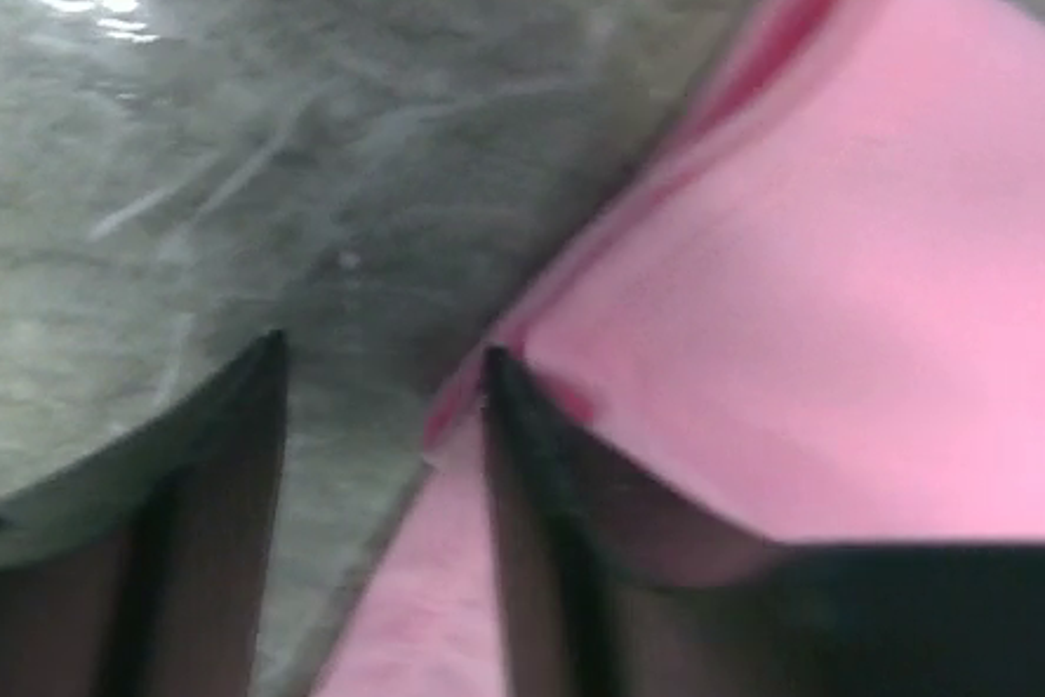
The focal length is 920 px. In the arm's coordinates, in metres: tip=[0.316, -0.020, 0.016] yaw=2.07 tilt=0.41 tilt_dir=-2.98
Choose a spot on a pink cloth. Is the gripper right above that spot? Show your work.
Pink cloth: pixel (872, 312)
Going straight down, the gripper lands at: (379, 338)
Gap right in the image ≈ 0.078 m
Gap up in the image ≈ 0.009 m
Image right, in the arm's axes = (cos(yaw), sin(yaw)) = (cos(2.07), sin(2.07)) = (-0.479, 0.878)
Image up, in the arm's axes = (-sin(yaw), cos(yaw)) = (-0.878, -0.479)
Move = gap right × image right + gap up × image up = 0.078 × (-0.479, 0.878) + 0.009 × (-0.878, -0.479) = (-0.045, 0.064) m
Target = tip + move = (0.316, -0.020) + (-0.045, 0.064) = (0.271, 0.044) m
Distance to move = √((-0.045)² + 0.064²) = 0.078 m
Lined up (within 0.02 m)? 0.078 ≥ 0.02, so no
